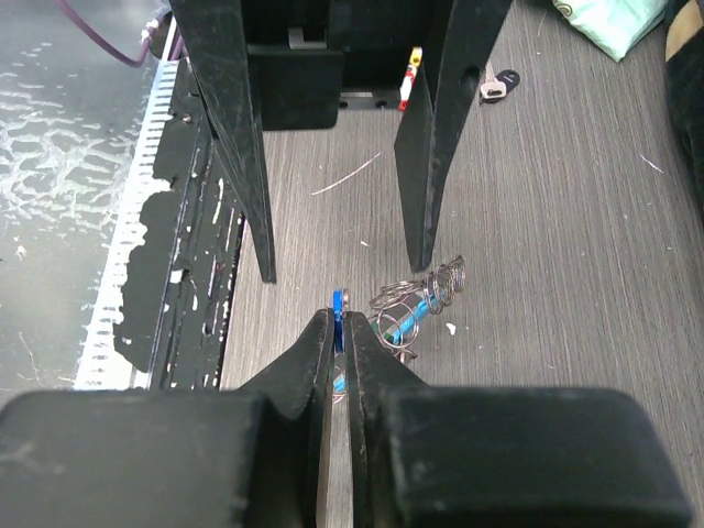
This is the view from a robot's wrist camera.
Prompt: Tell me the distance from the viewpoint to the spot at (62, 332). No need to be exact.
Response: That's 15 in.

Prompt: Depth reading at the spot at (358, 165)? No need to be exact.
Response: It's 17 in away.

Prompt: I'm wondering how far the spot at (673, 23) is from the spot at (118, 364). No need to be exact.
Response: My estimate is 23 in.

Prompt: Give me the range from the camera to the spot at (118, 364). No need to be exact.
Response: About 15 in from the camera.

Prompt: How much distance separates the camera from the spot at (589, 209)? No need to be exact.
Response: It's about 15 in away.

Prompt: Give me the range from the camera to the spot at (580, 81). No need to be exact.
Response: It's 17 in away.

